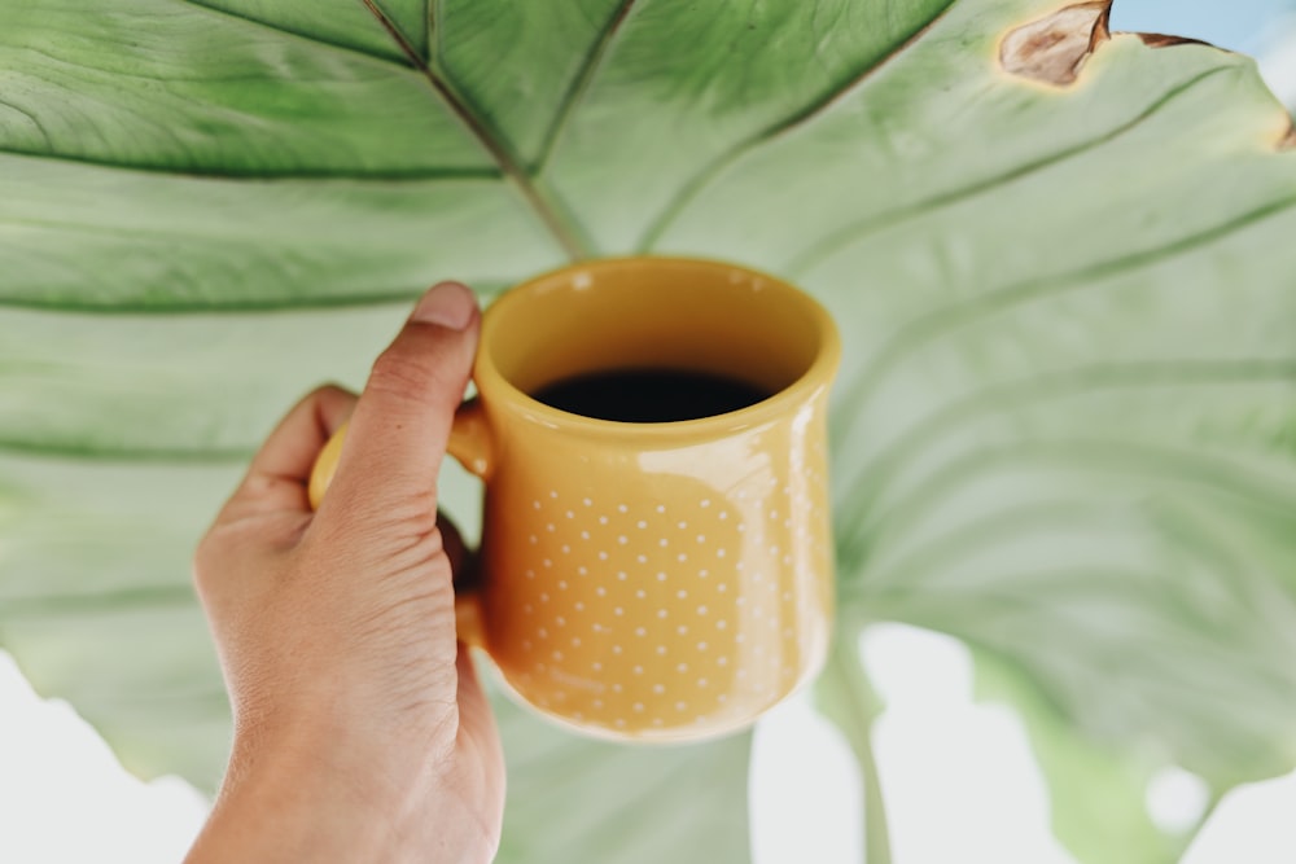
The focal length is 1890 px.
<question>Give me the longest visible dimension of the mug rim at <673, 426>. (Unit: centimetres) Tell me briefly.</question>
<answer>around 8.4 cm</answer>
